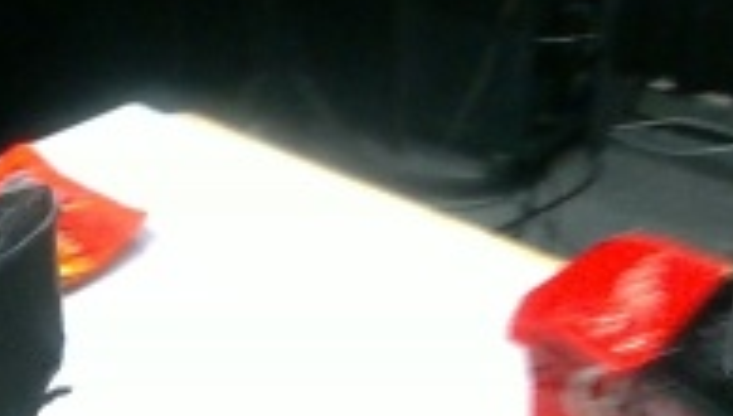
What is the distance between the camera and the spot at pixel (508,145)?
1) 1.84 m
2) 2.96 m
1

What is the true 3D distance from the spot at pixel (508,145) to the red pack at (610,398)?
1) 1.67 m
2) 5.06 m
3) 2.91 m
4) 8.80 m
1

How far away does the red pack at (610,398) sit from the point where this was shot?
1) 0.28 m
2) 0.14 m
3) 0.20 m
3

